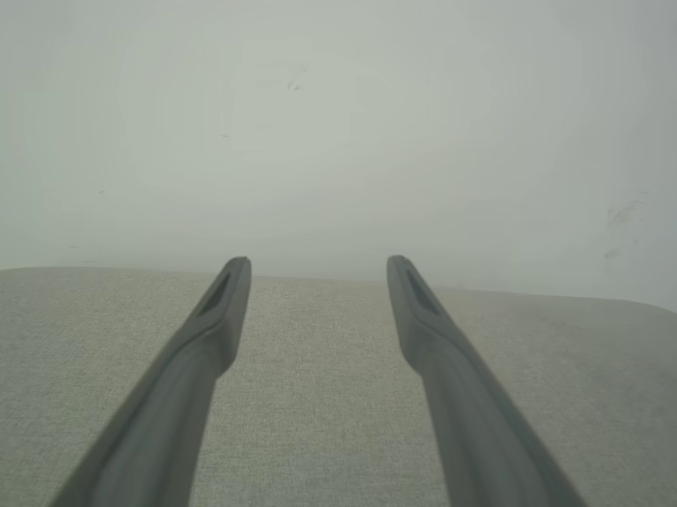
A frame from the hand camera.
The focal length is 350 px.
<question>Depth to the point at x=46, y=422, please.</question>
<answer>232 millimeters</answer>
<question>please estimate depth for the point at x=547, y=385</question>
<answer>338 millimeters</answer>
<question>What's the z-distance of the point at x=362, y=222 from the camera?</question>
<answer>666 millimeters</answer>
<question>which is nearer, the point at x=118, y=214 or the point at x=170, y=62</question>
<answer>the point at x=170, y=62</answer>
<question>Does the point at x=443, y=183 sit beyond the 520 millimeters mark from the camera? Reply YES or NO.</question>
<answer>YES</answer>
<question>Estimate the distance between the camera and the point at x=427, y=58.</question>
<answer>559 millimeters</answer>
<question>How far apart, point to point, are the point at x=547, y=385 and the point at x=362, y=222?</question>
<answer>410 millimeters</answer>
<question>From the point at x=118, y=214, how far is the point at x=443, y=183?</question>
<answer>599 millimeters</answer>
